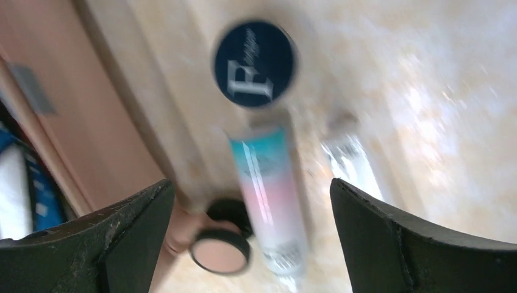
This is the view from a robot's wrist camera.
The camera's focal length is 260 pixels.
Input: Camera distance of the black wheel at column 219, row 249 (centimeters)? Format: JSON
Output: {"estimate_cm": 22.7}
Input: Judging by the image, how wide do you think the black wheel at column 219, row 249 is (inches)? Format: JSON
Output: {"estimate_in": 2.0}
